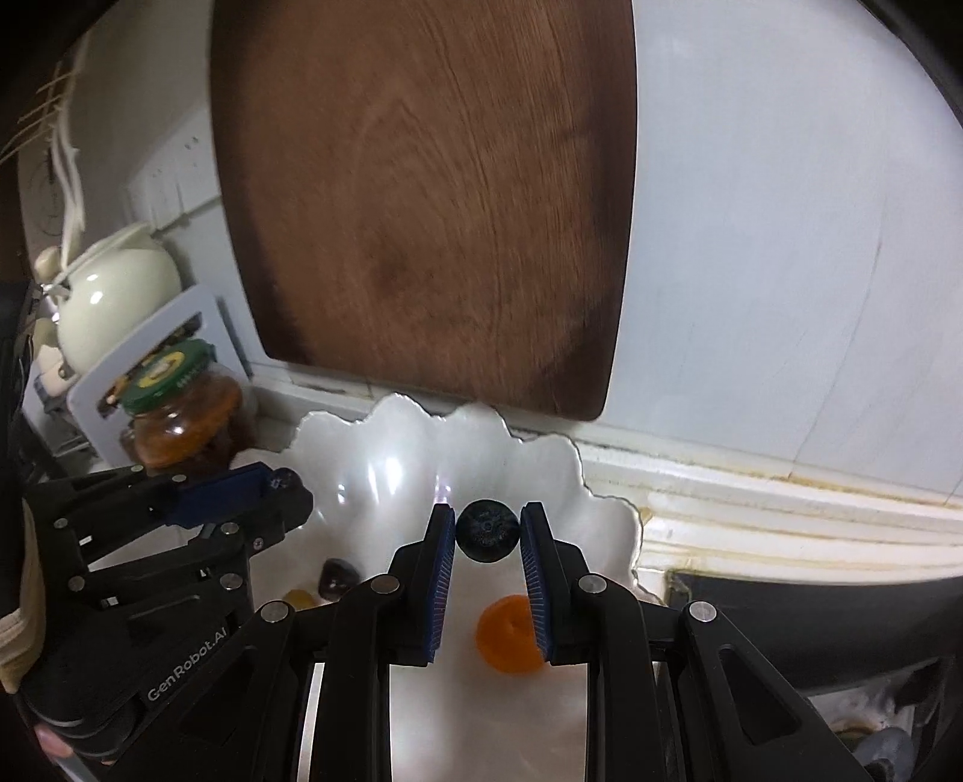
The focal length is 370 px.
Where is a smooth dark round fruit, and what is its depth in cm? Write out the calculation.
Position in the image: (486, 530)
Edge pixels: (469, 557), (504, 505)
Size in pixels = √((504 − 469)² + (557 − 505)²) = 63 px
Real size ≈ 2.2 cm
Distance = focal length × real size / size in pixels = 370 × 2.2 / 63 = 12.9 cm
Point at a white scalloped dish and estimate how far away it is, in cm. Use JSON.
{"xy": [466, 720], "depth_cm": 14.9}
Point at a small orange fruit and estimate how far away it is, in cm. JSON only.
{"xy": [506, 645], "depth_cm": 16.0}
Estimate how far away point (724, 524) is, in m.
0.232
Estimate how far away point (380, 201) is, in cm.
15.7
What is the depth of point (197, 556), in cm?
8.0
